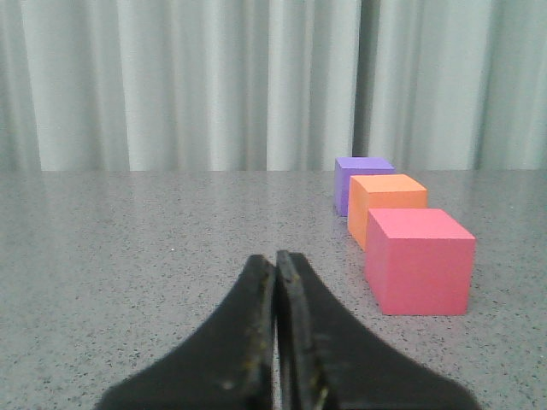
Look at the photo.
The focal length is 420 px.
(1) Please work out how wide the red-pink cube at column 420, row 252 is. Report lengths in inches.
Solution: approx. 3 inches
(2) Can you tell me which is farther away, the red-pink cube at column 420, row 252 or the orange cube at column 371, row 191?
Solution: the orange cube
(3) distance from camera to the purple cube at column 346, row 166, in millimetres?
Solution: approx. 490 millimetres
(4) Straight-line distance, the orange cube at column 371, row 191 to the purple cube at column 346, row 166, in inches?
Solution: approx. 4 inches
